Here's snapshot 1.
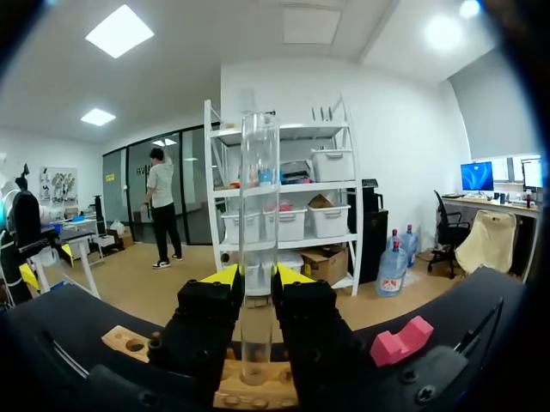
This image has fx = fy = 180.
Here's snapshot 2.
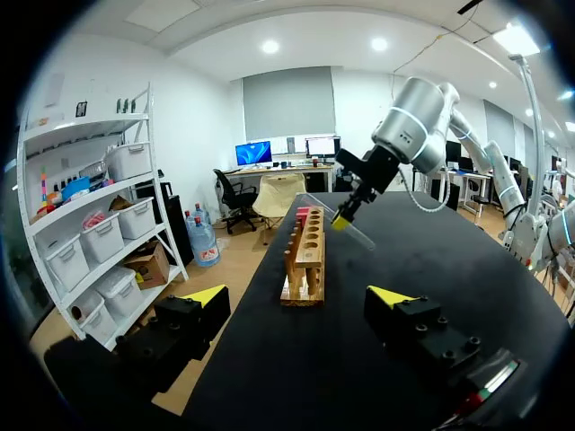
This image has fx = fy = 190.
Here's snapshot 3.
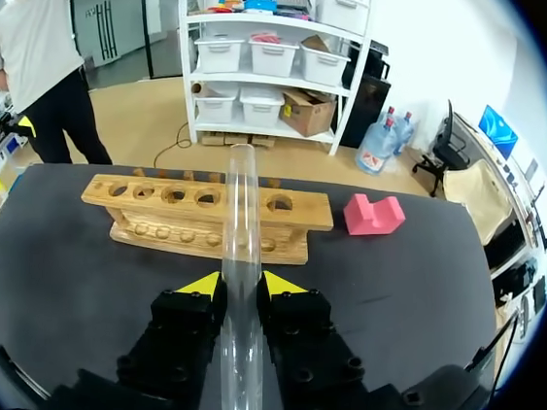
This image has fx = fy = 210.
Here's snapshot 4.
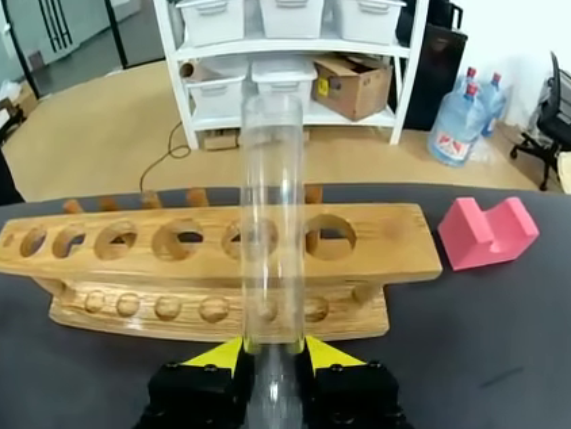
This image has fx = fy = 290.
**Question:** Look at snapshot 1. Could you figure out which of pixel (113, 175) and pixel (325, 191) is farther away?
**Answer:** pixel (113, 175)

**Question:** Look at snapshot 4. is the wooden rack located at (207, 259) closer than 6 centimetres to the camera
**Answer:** nope

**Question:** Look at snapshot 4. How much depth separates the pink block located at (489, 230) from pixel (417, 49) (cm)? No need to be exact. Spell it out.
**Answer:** ninety-two centimetres

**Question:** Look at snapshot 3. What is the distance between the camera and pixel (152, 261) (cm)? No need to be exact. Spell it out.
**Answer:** twenty centimetres

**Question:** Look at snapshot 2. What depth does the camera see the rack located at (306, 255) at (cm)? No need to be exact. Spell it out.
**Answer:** twenty-six centimetres

